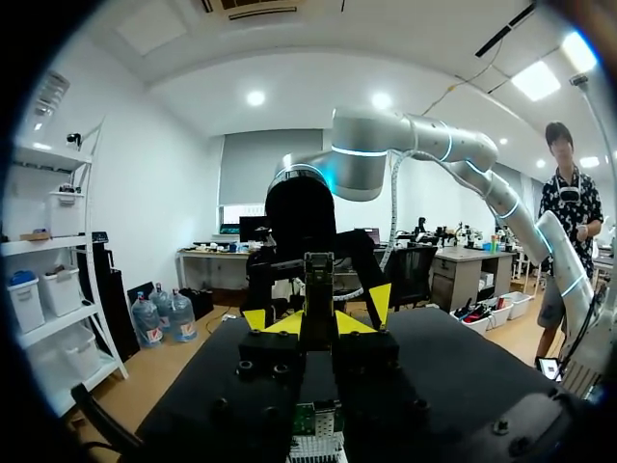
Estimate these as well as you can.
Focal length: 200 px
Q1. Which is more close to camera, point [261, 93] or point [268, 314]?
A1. point [268, 314]

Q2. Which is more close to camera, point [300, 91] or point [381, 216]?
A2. point [300, 91]

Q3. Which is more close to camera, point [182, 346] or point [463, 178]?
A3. point [463, 178]

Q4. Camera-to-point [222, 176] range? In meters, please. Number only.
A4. 3.1

